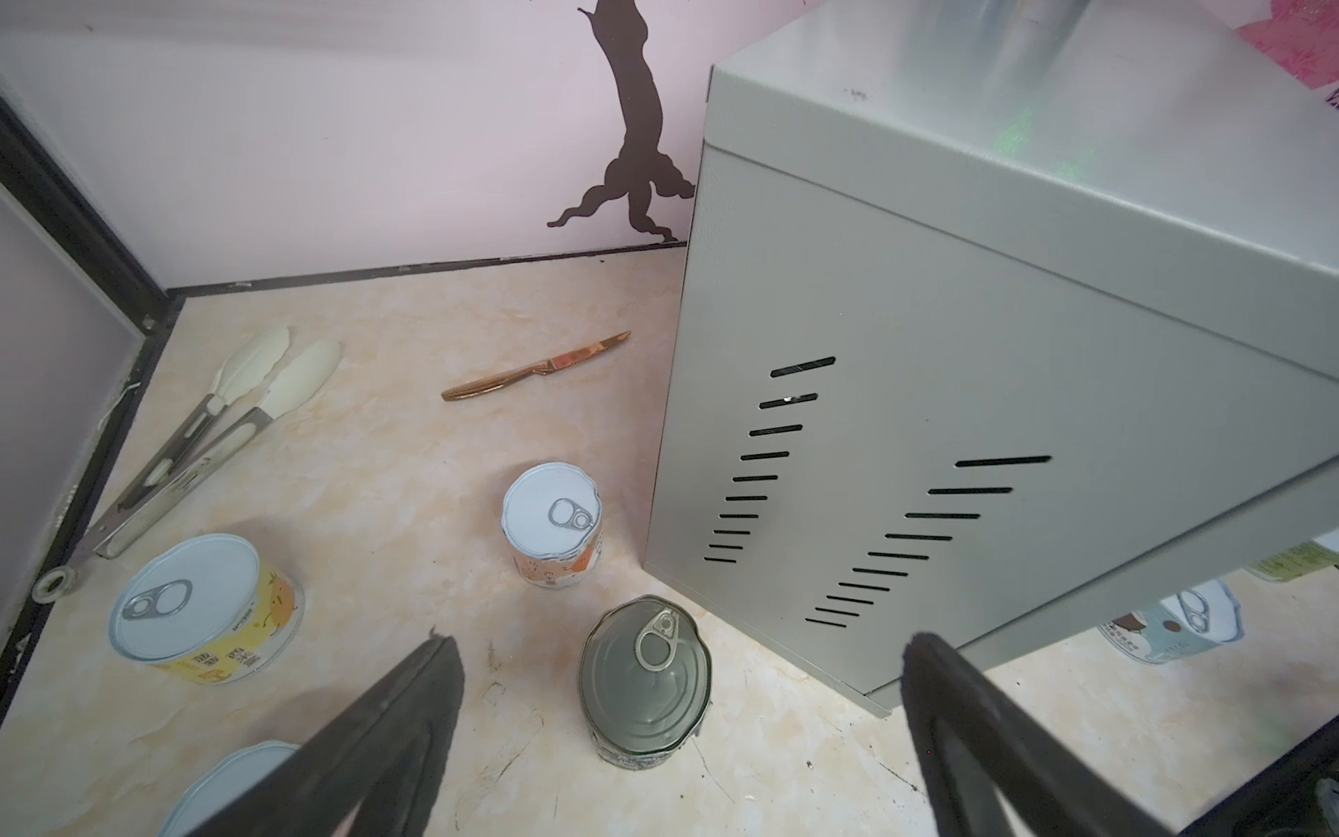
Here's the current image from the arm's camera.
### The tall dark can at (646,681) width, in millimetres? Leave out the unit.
73

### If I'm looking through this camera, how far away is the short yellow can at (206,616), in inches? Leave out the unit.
11.4

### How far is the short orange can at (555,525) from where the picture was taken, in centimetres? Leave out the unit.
35.0

